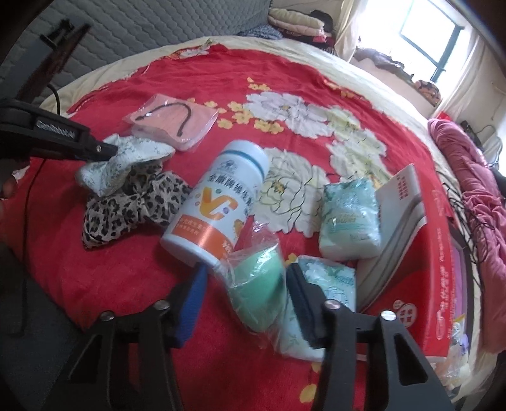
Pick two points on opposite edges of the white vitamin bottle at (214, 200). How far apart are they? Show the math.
Actual size ~ 4.4 cm
Edge pixels: (194, 187), (245, 220)
Size in the image = sqrt((245 - 194)**2 + (220 - 187)**2) = 61 px
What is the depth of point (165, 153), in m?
0.149
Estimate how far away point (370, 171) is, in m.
0.253
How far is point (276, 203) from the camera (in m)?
0.184
